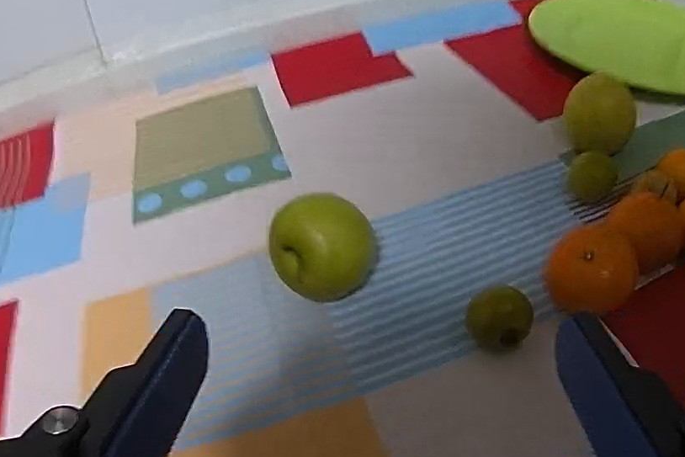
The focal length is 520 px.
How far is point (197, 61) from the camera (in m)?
0.43
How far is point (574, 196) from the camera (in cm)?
28.4
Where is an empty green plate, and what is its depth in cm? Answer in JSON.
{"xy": [645, 46], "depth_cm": 42.8}
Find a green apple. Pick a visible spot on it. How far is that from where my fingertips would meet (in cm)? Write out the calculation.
Where the fingertips would meet: pixel (380, 312), depth ≈ 13.1 cm
Green apple: pixel (322, 247), depth ≈ 21.8 cm
Forward = object depth - fingertip depth = 21.8 - 13.1 = 8.7 cm
Right of the fingertips ≈ -2.5 cm
Down from the fingertips ≈ -0.5 cm
Distance = √(forward² + right² + down²) = √(8.7² + (-2.5)² + (-0.5)²) = 9.1 cm
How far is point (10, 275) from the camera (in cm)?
26.3
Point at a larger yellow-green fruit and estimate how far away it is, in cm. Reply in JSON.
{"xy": [598, 114], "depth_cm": 29.1}
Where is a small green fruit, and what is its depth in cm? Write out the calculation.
Location: (499, 318)
Opposite edges: (468, 333), (530, 303)
Apparent span = √((530 - 468)² + (333 - 303)²) = 69 px
Real span ≈ 2.8 cm
Depth = focal length × real span / apparent span = 520 × 2.8 / 69 = 21.1 cm
